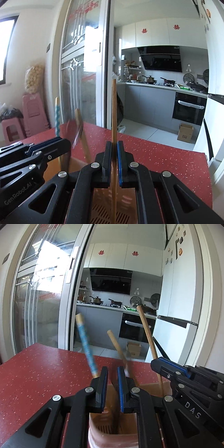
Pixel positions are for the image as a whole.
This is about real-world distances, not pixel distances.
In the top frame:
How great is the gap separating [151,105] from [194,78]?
107.7 cm

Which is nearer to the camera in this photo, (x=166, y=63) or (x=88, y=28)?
(x=88, y=28)

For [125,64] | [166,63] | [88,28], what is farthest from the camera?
[125,64]

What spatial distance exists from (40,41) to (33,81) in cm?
60.7

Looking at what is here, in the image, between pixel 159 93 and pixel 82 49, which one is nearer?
pixel 82 49

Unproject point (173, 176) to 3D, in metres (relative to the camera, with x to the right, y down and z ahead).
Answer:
(0.045, 0.046, 0.057)

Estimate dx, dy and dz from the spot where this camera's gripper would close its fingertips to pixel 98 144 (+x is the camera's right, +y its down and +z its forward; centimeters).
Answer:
(-5.6, 8.5, 28.4)

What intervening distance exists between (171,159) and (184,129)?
133.4 centimetres

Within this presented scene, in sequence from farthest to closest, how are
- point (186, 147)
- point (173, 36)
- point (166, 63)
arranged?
point (166, 63) > point (173, 36) > point (186, 147)

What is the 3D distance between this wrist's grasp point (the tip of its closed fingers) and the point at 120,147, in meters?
0.03

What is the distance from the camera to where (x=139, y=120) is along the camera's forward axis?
80.51 inches

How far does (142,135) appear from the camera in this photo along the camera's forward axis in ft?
5.23

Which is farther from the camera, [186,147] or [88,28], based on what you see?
[186,147]

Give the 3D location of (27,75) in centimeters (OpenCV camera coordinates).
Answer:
(-110.8, -49.7, 100.8)

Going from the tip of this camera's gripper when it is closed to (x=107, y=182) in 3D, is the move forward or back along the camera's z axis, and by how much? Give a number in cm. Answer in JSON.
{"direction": "back", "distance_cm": 6.4}

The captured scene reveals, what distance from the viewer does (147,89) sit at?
1803 millimetres

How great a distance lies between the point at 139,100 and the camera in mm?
1966

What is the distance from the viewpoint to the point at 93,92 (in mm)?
716

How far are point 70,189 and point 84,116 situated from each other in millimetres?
796

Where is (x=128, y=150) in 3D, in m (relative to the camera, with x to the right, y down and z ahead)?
(0.061, 0.141, 0.374)

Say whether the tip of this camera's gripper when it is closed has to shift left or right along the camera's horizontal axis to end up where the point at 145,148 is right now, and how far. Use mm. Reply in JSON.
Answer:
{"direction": "right", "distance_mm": 127}

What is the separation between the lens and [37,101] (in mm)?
1155

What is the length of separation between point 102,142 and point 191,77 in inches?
83.62

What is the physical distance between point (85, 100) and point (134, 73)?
1.88 metres

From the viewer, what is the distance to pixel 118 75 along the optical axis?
233.2 cm

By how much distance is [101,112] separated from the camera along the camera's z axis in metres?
0.59

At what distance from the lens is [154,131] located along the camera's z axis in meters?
1.69
